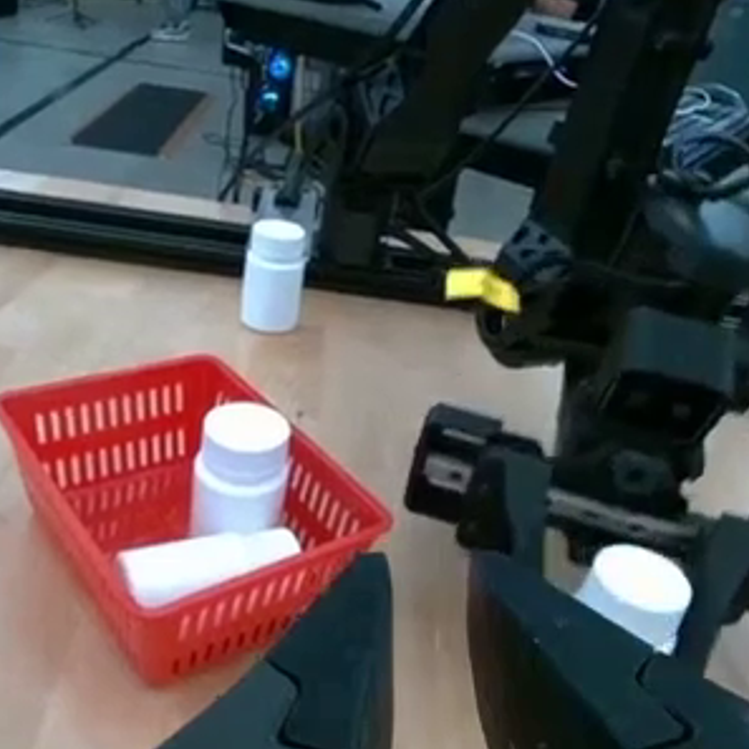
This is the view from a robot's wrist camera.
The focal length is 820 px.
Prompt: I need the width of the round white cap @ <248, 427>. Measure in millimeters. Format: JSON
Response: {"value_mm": 35}

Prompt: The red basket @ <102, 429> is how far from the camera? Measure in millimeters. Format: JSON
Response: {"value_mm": 385}

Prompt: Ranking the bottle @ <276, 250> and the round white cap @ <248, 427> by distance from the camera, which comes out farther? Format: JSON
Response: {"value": "bottle"}

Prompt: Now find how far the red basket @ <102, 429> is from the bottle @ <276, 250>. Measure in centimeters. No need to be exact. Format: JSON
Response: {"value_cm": 22}

